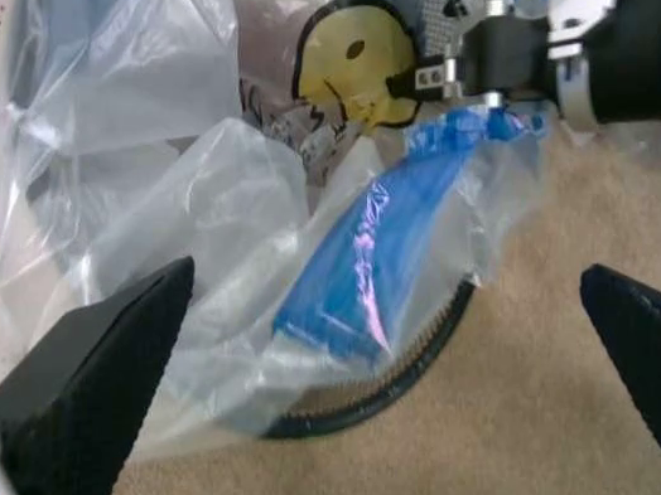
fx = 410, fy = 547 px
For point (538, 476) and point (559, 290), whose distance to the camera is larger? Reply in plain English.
It would be point (559, 290).
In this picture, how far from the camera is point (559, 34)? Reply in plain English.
19 cm, roughly.
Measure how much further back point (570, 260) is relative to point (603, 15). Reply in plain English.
Point (570, 260) is farther by 45 cm.
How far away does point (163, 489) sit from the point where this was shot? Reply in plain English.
49 cm or so.
